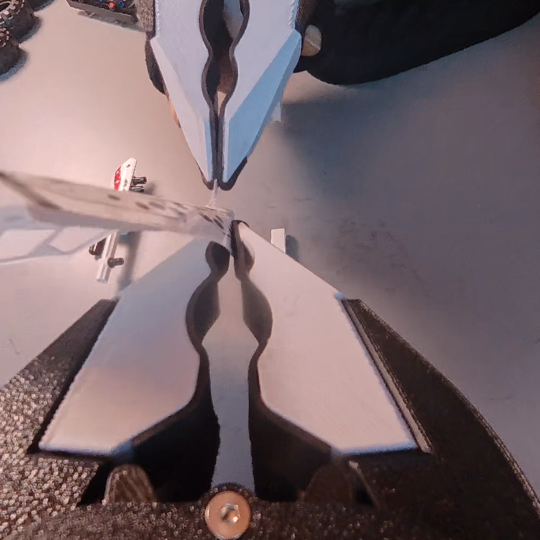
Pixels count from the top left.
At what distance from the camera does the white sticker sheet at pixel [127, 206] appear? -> 0.083 m
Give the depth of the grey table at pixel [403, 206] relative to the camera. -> 0.236 m
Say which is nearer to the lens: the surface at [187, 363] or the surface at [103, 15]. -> the surface at [187, 363]
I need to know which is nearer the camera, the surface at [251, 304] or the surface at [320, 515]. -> the surface at [320, 515]
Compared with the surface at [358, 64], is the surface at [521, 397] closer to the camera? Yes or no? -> yes
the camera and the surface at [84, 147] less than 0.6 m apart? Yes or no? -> yes
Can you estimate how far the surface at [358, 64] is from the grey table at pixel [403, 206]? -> 0.117 m
